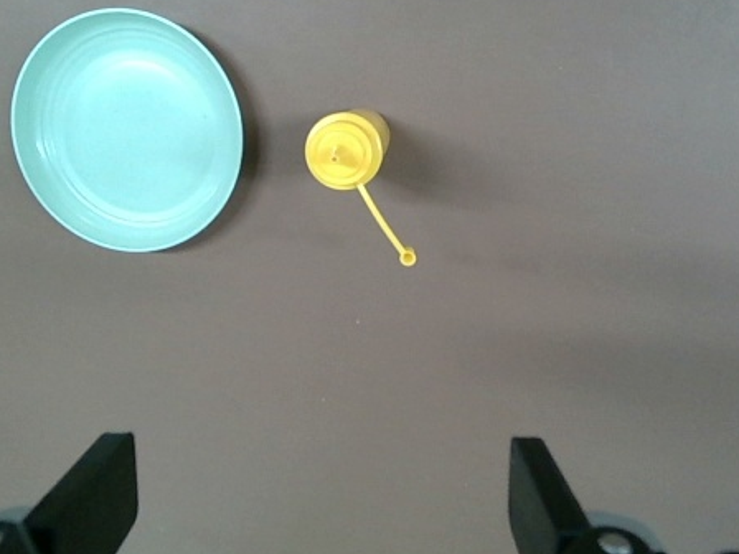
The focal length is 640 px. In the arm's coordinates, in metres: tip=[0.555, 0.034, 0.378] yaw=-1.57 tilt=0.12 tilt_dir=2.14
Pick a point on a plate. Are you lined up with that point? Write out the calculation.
Plate: pixel (126, 116)
Going straight down, the gripper lands at: (400, 207)
Error right in the picture ≈ -0.231 m
Error up in the picture ≈ 0.077 m
Picture right, in the arm's axes = (cos(yaw), sin(yaw)) = (cos(-1.57), sin(-1.57)) = (0.001, -1.000)
Picture up, in the arm's axes = (-sin(yaw), cos(yaw)) = (1.000, 0.001)
Move = error right × picture right + error up × picture up = -0.231 × (0.001, -1.000) + 0.077 × (1.000, 0.001) = (0.077, 0.231) m
Goal = tip + move = (0.555, 0.034) + (0.077, 0.231) = (0.632, 0.265) m
Distance to move = √(0.077² + 0.231²) = 0.243 m
Lined up (within 0.02 m)? 0.243 ≥ 0.02, so no
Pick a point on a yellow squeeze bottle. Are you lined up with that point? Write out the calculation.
Yellow squeeze bottle: pixel (345, 145)
Going straight down, the gripper lands at: (400, 207)
Error right in the picture ≈ -0.025 m
Error up in the picture ≈ 0.062 m
Picture right, in the arm's axes = (cos(yaw), sin(yaw)) = (cos(-1.57), sin(-1.57)) = (0.001, -1.000)
Picture up, in the arm's axes = (-sin(yaw), cos(yaw)) = (1.000, 0.001)
Move = error right × picture right + error up × picture up = -0.025 × (0.001, -1.000) + 0.062 × (1.000, 0.001) = (0.062, 0.025) m
Goal = tip + move = (0.555, 0.034) + (0.062, 0.025) = (0.617, 0.059) m
Distance to move = √(0.062² + 0.025²) = 0.067 m
Lined up (within 0.02 m)? 0.067 ≥ 0.02, so no
